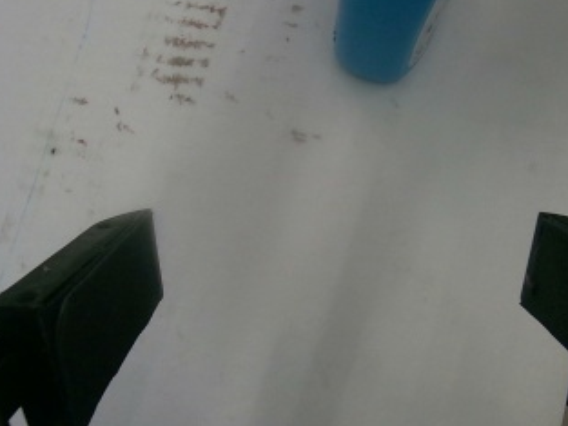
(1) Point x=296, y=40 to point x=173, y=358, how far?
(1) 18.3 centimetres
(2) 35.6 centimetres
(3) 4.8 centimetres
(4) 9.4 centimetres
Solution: 1
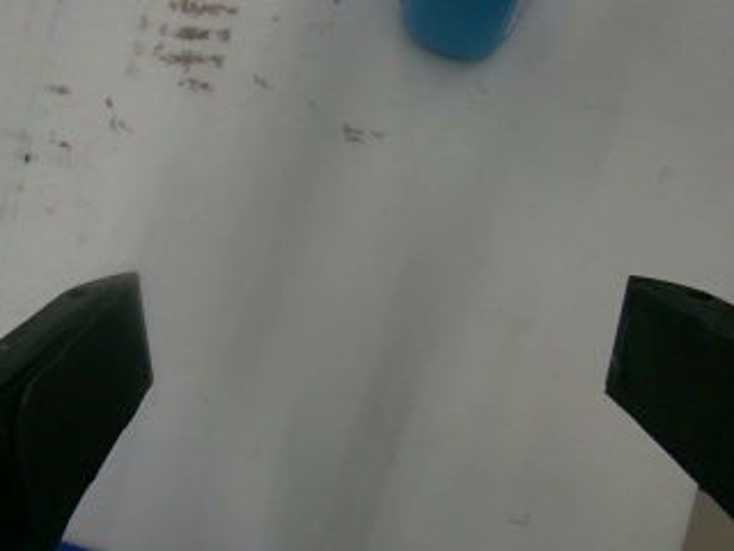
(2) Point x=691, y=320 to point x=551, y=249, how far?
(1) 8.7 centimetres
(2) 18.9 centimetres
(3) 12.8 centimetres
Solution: 3
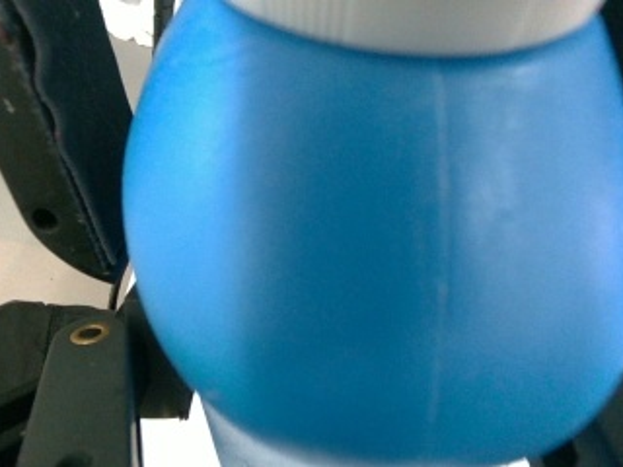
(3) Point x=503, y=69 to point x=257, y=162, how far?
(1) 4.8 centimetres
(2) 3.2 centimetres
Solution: 2
